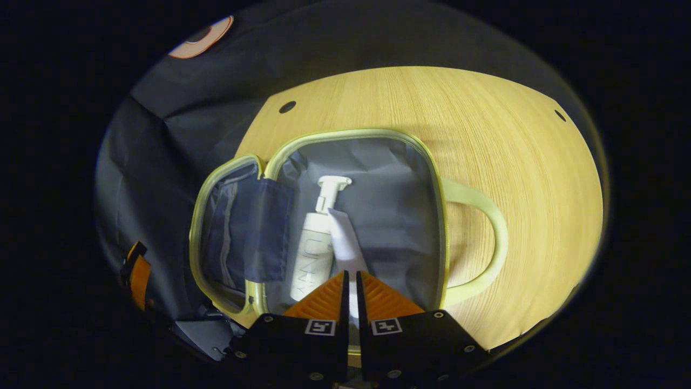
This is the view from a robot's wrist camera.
Operator: How far apart are the spot at pixel x=419, y=172 and the spot at pixel x=349, y=143 in real space, point to point, in millimeters?
Robot: 99
Operator: What's the depth of the spot at pixel x=349, y=143 in this frame, in millimeters?
Robot: 217
Operator: Which one is closer to the lens, the spot at pixel x=437, y=129 or the spot at pixel x=419, y=242, in this image?
Robot: spot at pixel x=419, y=242
Operator: Under 460 millimeters from the camera, the spot at pixel x=419, y=172?
Robot: Yes
